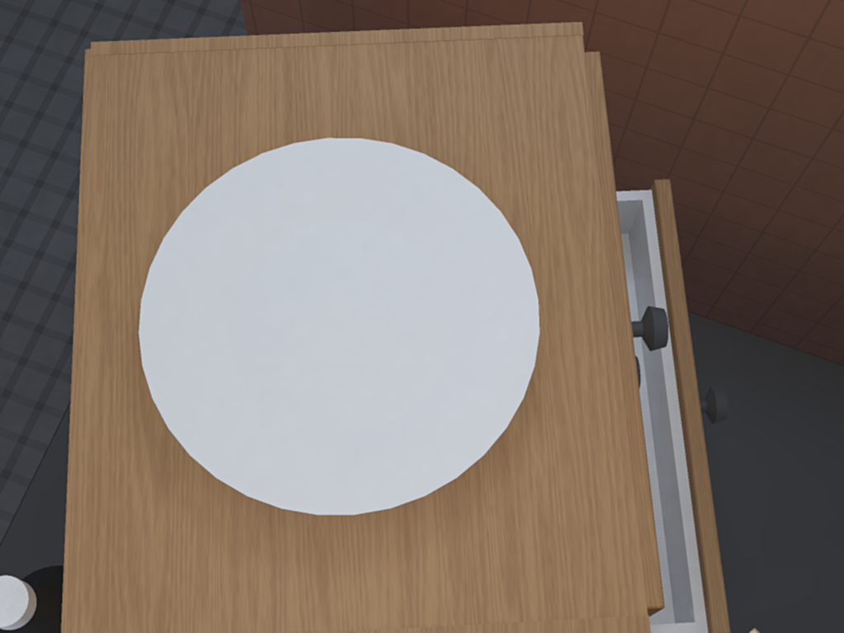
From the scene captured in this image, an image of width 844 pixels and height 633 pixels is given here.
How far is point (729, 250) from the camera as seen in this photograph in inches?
50.95

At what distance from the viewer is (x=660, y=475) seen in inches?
37.73

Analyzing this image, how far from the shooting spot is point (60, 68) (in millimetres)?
1898

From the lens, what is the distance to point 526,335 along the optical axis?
2.269 feet

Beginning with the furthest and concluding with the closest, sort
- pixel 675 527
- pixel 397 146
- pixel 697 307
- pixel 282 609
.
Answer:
pixel 697 307, pixel 675 527, pixel 397 146, pixel 282 609

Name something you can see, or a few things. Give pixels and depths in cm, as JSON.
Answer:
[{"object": "plate", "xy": [339, 326], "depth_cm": 70.4}]

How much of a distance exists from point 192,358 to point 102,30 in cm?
136.5

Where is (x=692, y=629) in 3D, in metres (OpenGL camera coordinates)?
(0.188, -0.217, -0.866)

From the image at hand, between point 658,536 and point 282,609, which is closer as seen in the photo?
point 282,609

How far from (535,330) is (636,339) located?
13.17 inches

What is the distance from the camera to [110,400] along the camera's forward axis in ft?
2.271

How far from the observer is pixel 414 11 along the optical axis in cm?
110.0

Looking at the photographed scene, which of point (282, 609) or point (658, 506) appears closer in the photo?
point (282, 609)

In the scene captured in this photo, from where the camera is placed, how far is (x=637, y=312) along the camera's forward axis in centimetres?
101.5

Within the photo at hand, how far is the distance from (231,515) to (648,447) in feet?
1.360

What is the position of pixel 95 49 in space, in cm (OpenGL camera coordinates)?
(-20.1, 16.4, -76.6)

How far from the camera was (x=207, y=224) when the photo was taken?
71.4cm

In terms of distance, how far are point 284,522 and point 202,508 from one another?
0.149ft
